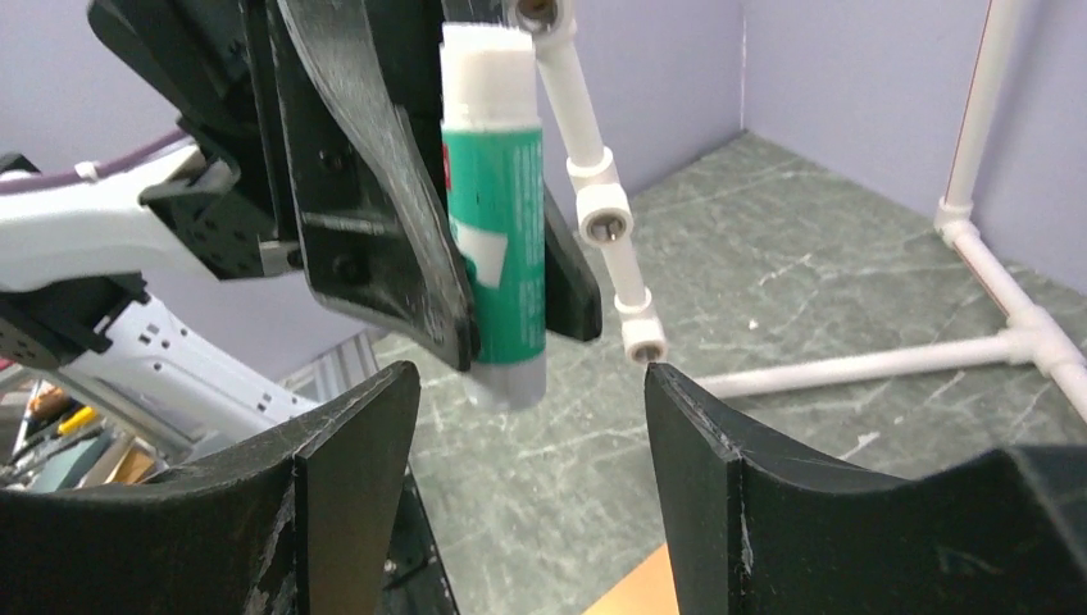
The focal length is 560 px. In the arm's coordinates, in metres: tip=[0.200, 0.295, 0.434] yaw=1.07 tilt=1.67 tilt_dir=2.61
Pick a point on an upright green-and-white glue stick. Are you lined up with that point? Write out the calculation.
Upright green-and-white glue stick: pixel (494, 218)
Where the gripper would land, going straight down: (532, 374)
Error right in the picture ≈ 0.011 m (as if seen from straight overhead; perspective puts the point's pixel left of the landing spot)
Error up in the picture ≈ -0.008 m (as if seen from straight overhead; perspective puts the point's pixel above the landing spot)
Picture right, in the arm's axes = (cos(yaw), sin(yaw)) = (cos(1.07), sin(1.07)) = (0.480, 0.877)
Picture up, in the arm's axes = (-sin(yaw), cos(yaw)) = (-0.877, 0.480)
Move = error right · picture right + error up · picture up = 0.011 · (0.480, 0.877) + (-0.008) · (-0.877, 0.480) = (0.012, 0.006) m
New position = tip + move = (0.200, 0.295) + (0.012, 0.006) = (0.212, 0.301) m
Distance to move = √(0.012² + 0.006²) = 0.013 m
Lined up (within 0.02 m)? 0.013 < 0.02, so yes
